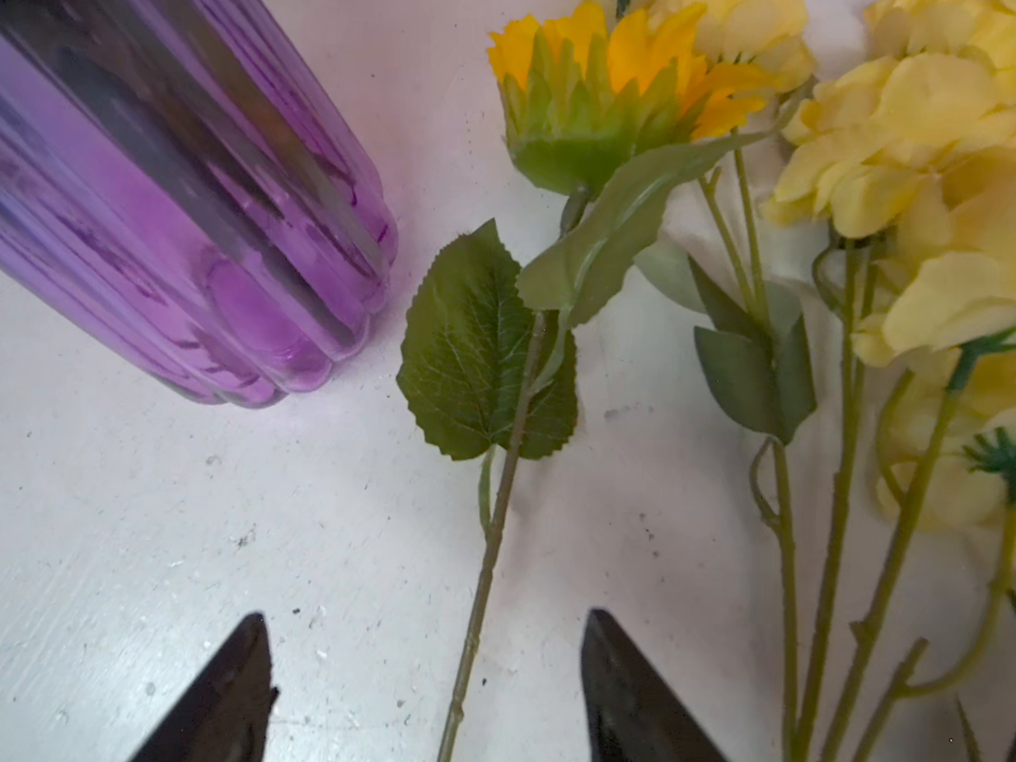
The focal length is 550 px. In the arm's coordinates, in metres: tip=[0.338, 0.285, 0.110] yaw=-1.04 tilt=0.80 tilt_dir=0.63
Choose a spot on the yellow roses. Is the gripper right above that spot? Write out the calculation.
Yellow roses: at (932, 116)
Going straight down, the gripper lands at: (467, 589)
Error right in the picture ≈ 0.145 m
Error up in the picture ≈ 0.128 m
Picture right, in the arm's axes = (cos(yaw), sin(yaw)) = (cos(-1.04), sin(-1.04)) = (0.506, -0.862)
Picture up, in the arm's axes = (-sin(yaw), cos(yaw)) = (0.862, 0.506)
Move = error right × picture right + error up × picture up = 0.145 × (0.506, -0.862) + 0.128 × (0.862, 0.506) = (0.184, -0.060) m
Target = tip + move = (0.338, 0.285) + (0.184, -0.060) = (0.522, 0.225) m
Length of the move = √(0.184² + (-0.060)²) = 0.194 m
Lined up (within 0.02 m)? 0.194 ≥ 0.02, so no
